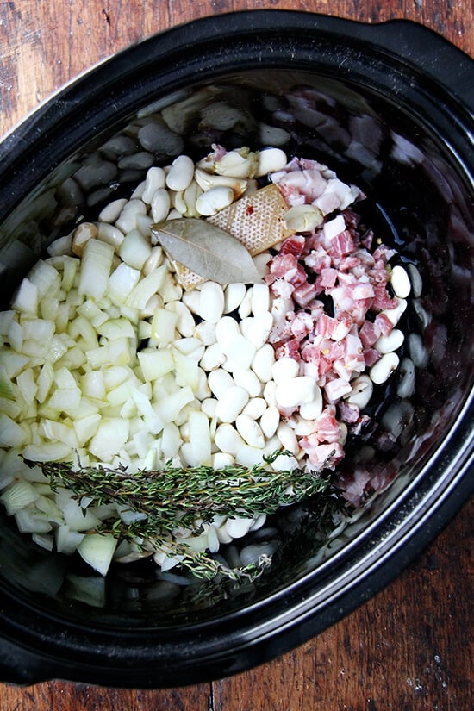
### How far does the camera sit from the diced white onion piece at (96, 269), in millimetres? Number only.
596

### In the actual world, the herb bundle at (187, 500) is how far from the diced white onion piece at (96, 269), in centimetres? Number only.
13.9

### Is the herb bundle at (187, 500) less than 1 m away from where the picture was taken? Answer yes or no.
Yes

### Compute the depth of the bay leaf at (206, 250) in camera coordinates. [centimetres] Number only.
59.3

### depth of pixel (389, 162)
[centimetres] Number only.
59.0

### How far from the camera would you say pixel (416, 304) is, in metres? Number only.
0.617

